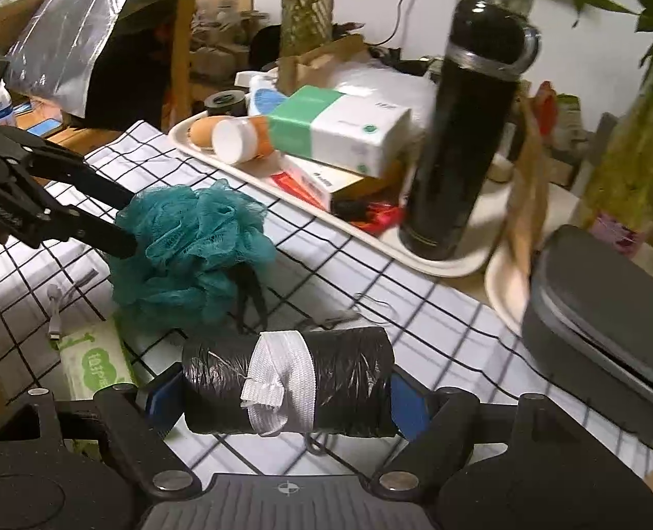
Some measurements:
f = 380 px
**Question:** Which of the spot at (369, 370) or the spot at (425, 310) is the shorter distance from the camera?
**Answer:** spot at (369, 370)

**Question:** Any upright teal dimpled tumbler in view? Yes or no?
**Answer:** No

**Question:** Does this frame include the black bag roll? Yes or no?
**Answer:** Yes

